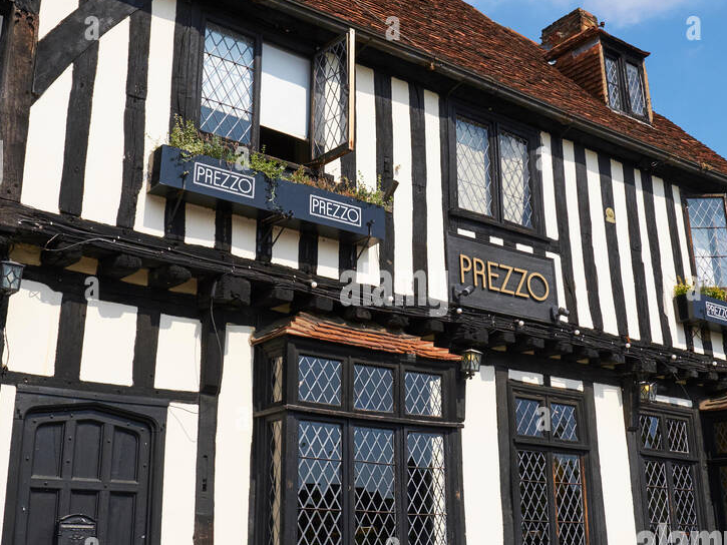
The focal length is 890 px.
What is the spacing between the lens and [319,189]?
8057 mm

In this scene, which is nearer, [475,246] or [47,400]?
[47,400]

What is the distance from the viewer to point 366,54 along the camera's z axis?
9250mm

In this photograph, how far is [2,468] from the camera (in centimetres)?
628

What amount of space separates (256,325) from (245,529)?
1759 mm

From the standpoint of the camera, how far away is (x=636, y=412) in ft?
33.7

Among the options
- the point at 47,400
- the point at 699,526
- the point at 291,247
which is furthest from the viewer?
the point at 699,526

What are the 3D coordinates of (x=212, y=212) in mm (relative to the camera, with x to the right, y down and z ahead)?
(-1272, -496, 7636)

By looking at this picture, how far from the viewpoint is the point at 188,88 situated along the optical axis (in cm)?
785

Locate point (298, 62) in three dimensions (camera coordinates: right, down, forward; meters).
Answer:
(-0.62, -2.01, 8.80)

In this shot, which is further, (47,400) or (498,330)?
(498,330)

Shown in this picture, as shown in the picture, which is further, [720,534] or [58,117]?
[720,534]

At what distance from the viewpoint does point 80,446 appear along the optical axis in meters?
6.68

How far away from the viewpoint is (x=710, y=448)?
36.1 feet

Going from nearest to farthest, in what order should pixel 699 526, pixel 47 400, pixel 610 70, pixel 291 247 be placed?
1. pixel 47 400
2. pixel 291 247
3. pixel 699 526
4. pixel 610 70

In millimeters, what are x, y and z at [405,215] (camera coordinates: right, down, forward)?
(427, -562, 9008)

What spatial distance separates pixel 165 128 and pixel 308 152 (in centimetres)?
154

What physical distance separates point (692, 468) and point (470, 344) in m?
3.84

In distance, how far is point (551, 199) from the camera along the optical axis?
10378 millimetres

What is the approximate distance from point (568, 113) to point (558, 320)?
248 centimetres

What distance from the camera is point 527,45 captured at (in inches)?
551

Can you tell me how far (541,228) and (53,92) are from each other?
17.7ft

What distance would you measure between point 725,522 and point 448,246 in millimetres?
5106
